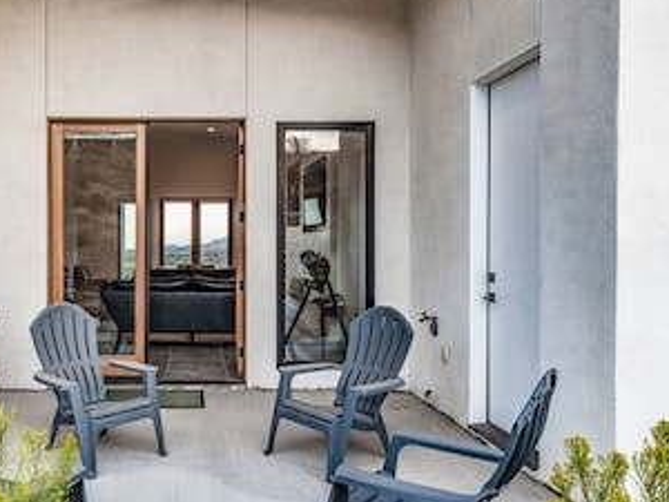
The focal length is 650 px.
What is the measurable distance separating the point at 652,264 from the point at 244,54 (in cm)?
355

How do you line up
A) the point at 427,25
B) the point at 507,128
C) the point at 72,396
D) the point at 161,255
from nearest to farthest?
the point at 72,396
the point at 507,128
the point at 427,25
the point at 161,255

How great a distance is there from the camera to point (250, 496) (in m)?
3.25

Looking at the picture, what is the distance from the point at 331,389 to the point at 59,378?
270 cm

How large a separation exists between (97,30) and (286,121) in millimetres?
1804

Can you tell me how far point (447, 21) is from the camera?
505 cm

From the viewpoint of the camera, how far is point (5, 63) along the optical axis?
5051mm

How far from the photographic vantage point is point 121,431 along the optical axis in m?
4.16

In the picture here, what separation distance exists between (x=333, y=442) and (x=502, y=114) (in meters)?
2.40

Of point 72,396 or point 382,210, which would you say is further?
point 382,210

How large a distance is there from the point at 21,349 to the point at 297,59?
3.45 m

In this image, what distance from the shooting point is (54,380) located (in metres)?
3.34

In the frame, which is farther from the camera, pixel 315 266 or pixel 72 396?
pixel 315 266

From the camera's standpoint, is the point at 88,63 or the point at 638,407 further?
the point at 88,63

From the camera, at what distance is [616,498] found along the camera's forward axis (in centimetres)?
163

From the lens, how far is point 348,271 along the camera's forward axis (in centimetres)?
583

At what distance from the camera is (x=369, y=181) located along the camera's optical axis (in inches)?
228

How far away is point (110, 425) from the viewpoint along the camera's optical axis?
3.47 metres

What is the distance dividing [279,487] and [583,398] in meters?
1.53

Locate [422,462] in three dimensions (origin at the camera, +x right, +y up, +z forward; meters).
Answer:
(0.47, -1.23, 3.97)

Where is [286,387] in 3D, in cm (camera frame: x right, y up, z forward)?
(-30, -79, 382)

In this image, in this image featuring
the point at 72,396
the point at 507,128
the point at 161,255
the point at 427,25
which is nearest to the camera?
the point at 72,396

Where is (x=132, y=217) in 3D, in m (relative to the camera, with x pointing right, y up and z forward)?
(-1.83, 0.30, 5.60)
